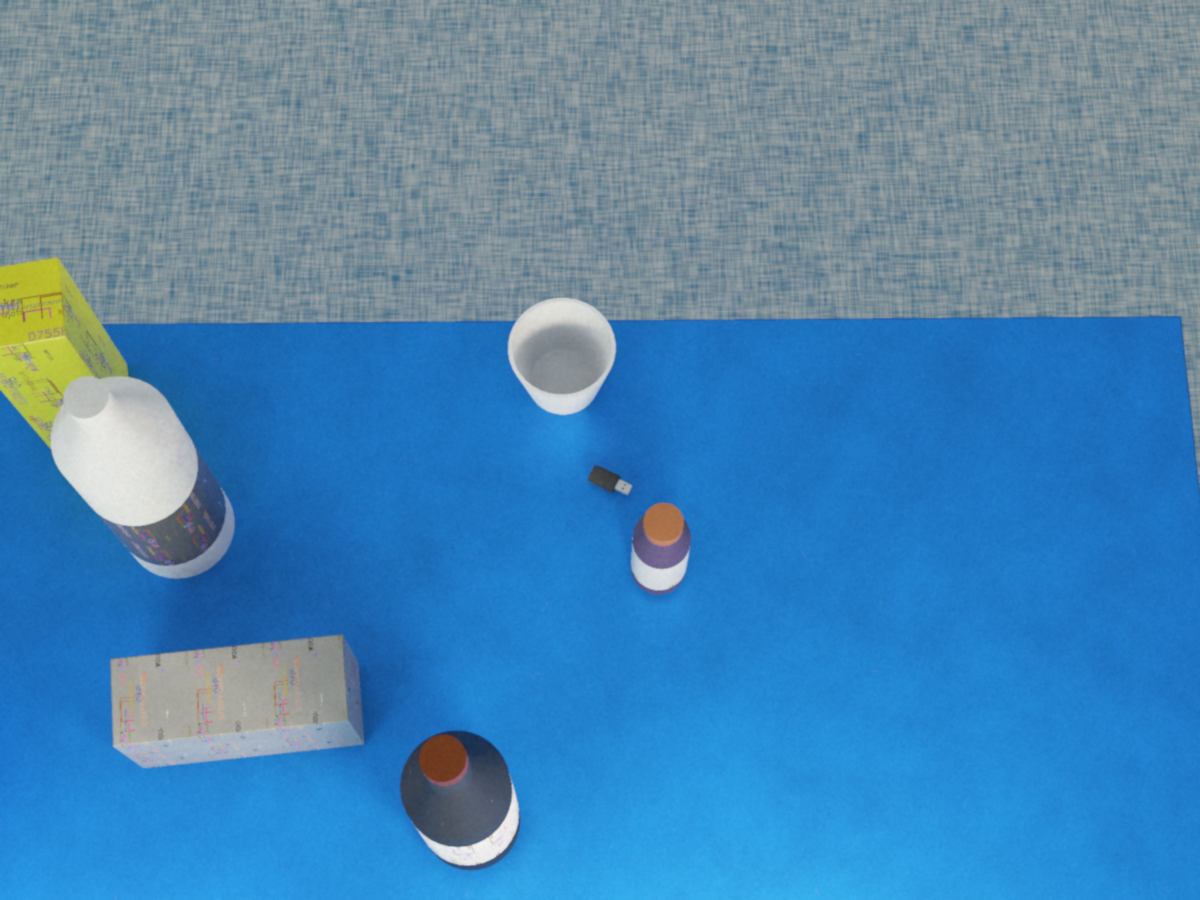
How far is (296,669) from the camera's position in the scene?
145.2 cm

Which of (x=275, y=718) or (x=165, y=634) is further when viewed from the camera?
(x=165, y=634)

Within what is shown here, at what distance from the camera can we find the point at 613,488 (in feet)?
5.224

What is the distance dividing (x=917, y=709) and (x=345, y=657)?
452 mm

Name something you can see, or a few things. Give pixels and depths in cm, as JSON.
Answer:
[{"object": "box", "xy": [236, 701], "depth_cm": 144.4}, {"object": "plug", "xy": [608, 480], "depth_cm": 159.4}]

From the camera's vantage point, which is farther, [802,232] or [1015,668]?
[802,232]

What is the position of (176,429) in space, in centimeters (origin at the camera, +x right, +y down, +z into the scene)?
(-29.8, -1.4, 137.4)

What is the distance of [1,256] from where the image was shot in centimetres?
245.2

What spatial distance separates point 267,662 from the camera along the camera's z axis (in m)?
1.453

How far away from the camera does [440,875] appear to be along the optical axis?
1506mm

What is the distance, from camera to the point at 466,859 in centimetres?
143.6

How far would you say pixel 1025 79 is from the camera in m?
2.532

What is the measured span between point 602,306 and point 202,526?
100.8 centimetres

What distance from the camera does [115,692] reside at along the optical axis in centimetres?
144.6

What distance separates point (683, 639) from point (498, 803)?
286 mm

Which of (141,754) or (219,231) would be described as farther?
(219,231)

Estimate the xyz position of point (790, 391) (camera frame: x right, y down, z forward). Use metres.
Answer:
(0.159, -0.049, 1.630)

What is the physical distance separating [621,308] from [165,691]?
1104 millimetres
